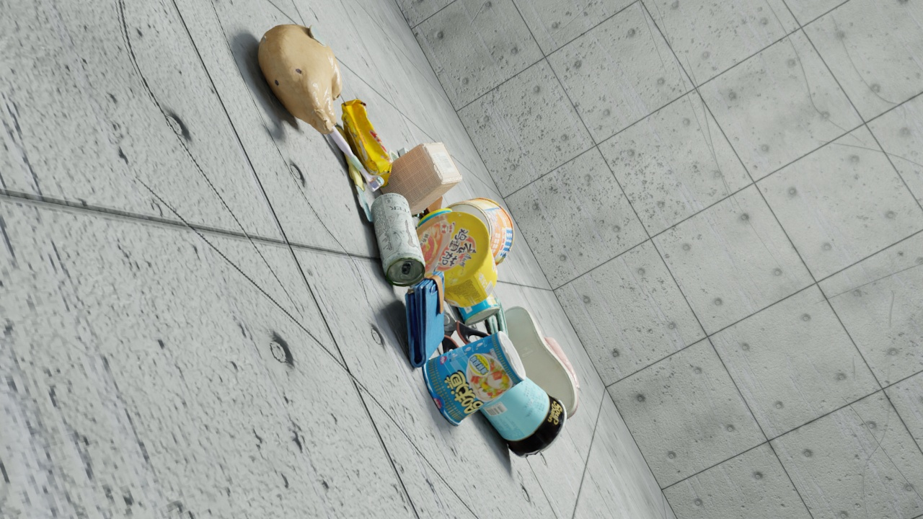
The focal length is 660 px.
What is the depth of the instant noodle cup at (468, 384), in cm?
86.4
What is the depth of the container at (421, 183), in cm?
113.4
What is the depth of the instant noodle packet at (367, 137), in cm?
105.5
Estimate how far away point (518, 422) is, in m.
0.944
